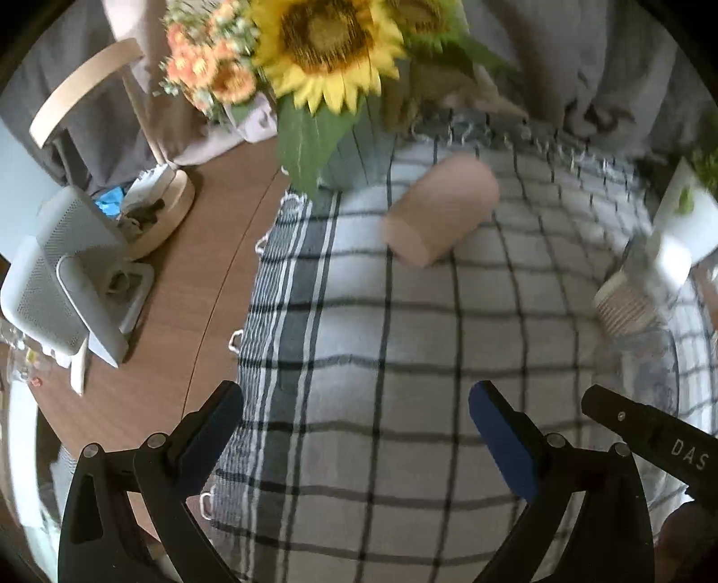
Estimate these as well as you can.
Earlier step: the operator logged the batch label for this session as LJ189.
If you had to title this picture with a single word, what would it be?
Tabletop

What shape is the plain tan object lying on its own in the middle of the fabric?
Roughly cylindrical

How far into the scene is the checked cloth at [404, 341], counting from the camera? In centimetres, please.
20.8 centimeters

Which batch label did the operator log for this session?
The operator logged the batch label LJ189.

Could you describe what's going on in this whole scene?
A gripper with dark jaws hangs over a wooden table partly covered by a fringed, checked cloth. A tan cylindrical object lies on the cloth, with bright flowers behind it and containers on the right. Pale devices and a round wooden stand sit on the bare wood to the left, and draped curtains fill the background.

